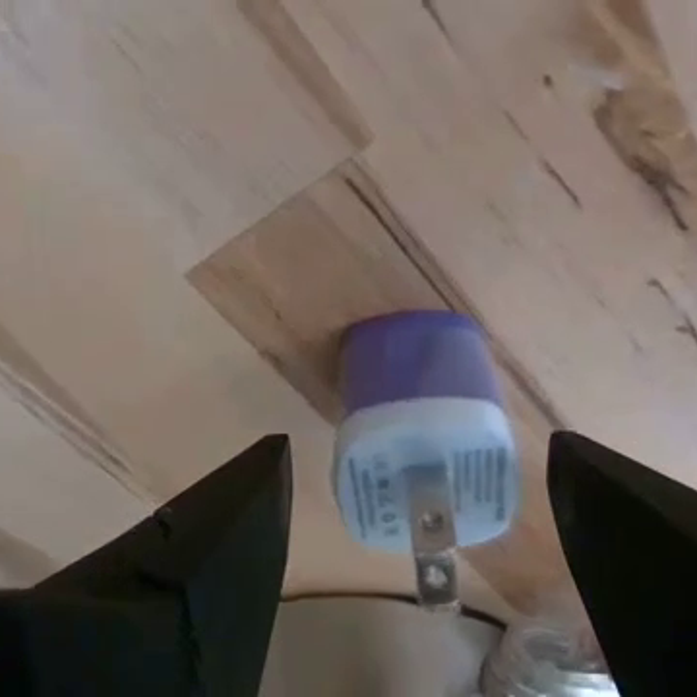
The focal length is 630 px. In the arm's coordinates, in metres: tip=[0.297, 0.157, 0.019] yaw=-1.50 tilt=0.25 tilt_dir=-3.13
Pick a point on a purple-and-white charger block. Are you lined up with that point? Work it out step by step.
Purple-and-white charger block: at (415, 436)
Where the gripper would land: (431, 454)
Gap right in the image ~ -0.003 m
Gap up in the image ~ 0.004 m
Image right, in the arm's axes = (cos(yaw), sin(yaw)) = (cos(-1.50), sin(-1.50)) = (0.071, -0.997)
Image up, in the arm's axes = (-sin(yaw), cos(yaw)) = (0.997, 0.071)
Move = gap right * image right + gap up * image up = -0.003 * (0.071, -0.997) + 0.004 * (0.997, 0.071) = (0.004, 0.003) m
Target = tip + move = (0.297, 0.157) + (0.004, 0.003) = (0.301, 0.160) m
Distance to move = sqrt(0.004**2 + 0.003**2) = 0.005 m
Lined up (within 0.02 m)? 0.005 < 0.02, so yes
